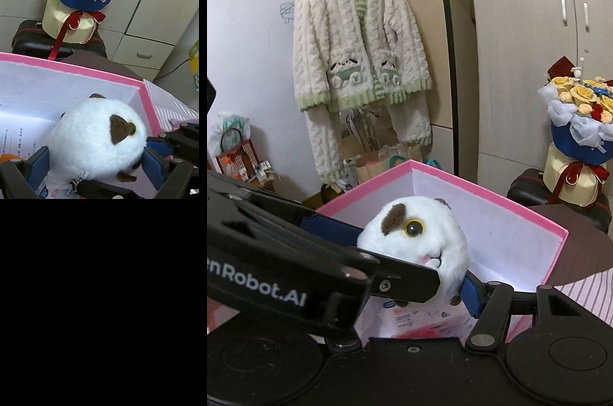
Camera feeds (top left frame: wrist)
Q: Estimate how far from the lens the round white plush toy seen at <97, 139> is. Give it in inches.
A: 5.1 inches
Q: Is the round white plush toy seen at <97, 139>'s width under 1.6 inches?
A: No
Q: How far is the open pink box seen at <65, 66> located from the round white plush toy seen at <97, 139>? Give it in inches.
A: 5.2 inches
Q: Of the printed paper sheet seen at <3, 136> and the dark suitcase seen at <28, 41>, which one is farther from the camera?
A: The dark suitcase
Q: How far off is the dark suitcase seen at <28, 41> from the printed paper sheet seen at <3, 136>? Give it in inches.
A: 19.6 inches
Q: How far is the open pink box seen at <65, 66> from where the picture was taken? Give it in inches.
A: 9.5 inches
